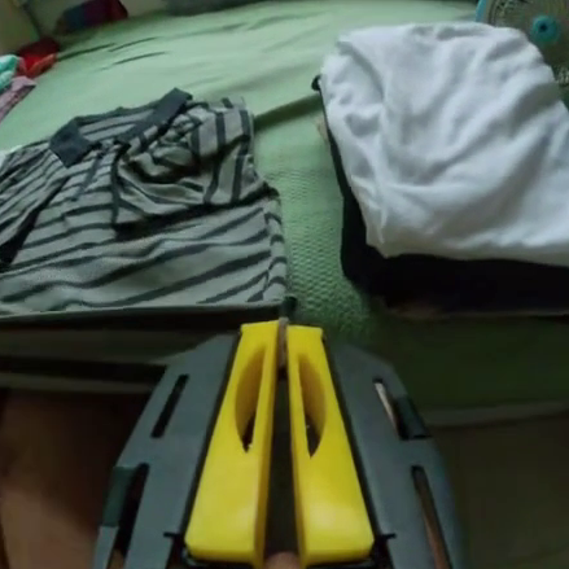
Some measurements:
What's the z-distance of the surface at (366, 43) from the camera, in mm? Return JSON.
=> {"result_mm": 325}
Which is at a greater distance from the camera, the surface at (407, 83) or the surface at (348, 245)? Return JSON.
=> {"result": "surface at (348, 245)"}
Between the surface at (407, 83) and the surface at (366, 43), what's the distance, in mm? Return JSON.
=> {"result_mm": 85}
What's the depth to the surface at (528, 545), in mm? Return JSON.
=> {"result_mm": 530}
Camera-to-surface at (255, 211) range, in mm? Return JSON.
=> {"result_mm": 417}
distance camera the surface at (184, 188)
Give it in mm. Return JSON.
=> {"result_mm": 461}
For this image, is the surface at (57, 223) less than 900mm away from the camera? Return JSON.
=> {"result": true}
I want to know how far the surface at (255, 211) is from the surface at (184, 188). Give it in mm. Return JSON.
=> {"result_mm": 115}
